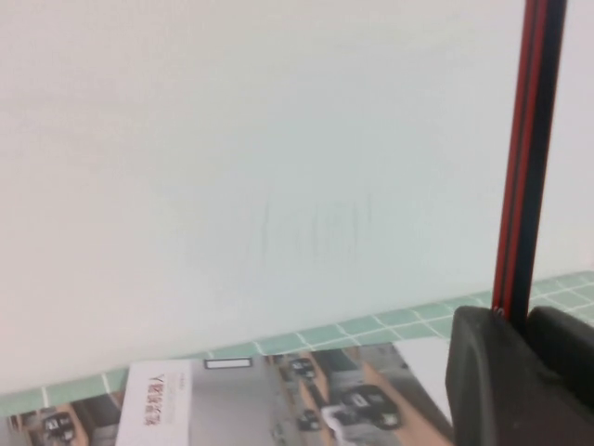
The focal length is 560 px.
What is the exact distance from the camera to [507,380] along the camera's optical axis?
87 millimetres

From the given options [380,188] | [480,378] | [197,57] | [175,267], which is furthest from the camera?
[380,188]

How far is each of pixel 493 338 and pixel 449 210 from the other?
523mm

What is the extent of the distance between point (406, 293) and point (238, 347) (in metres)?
0.200

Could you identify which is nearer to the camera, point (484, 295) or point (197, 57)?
point (197, 57)

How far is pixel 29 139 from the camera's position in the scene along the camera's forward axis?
0.399 metres

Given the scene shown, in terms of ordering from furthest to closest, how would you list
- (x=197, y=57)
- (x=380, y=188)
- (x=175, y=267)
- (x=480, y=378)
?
(x=380, y=188)
(x=175, y=267)
(x=197, y=57)
(x=480, y=378)

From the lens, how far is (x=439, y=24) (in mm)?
522

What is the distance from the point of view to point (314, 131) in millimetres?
499

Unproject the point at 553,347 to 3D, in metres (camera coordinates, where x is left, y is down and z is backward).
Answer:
(-0.045, 0.020, -0.098)

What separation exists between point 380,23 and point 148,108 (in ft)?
0.708

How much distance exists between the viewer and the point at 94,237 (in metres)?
0.443

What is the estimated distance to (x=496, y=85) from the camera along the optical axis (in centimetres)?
57.3

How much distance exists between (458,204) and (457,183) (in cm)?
2.5

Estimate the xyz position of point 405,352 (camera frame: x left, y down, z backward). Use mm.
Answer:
(-109, 117, -541)

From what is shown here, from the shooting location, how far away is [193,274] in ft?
1.620

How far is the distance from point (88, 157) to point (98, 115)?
32mm

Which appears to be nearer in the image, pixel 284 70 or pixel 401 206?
pixel 284 70

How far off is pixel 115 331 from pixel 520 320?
42.3 cm

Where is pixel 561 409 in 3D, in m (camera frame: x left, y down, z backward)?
(-0.038, 0.025, -0.080)

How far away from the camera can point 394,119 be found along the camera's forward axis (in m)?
0.533

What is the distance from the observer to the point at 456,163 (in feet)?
1.920
